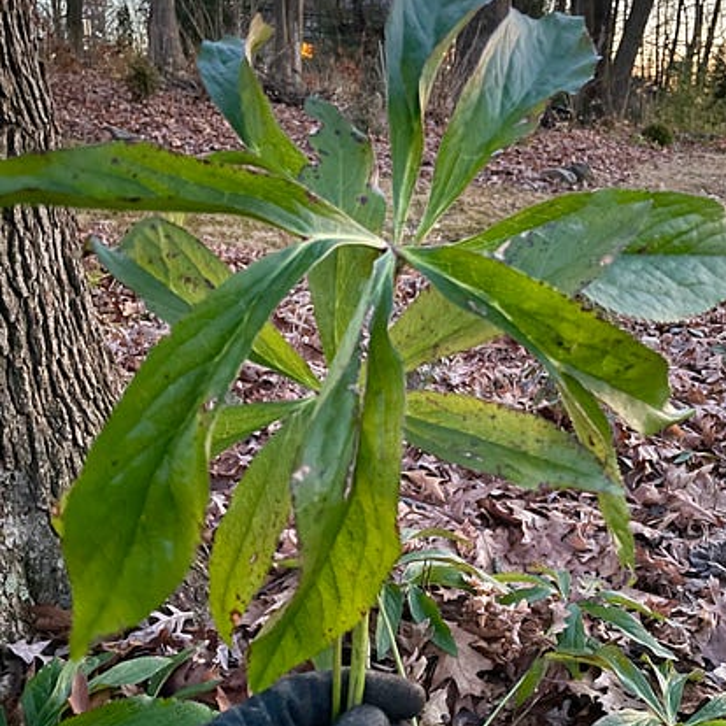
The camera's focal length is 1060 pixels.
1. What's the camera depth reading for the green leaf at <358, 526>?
0.411m
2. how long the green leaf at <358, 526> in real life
0.176m
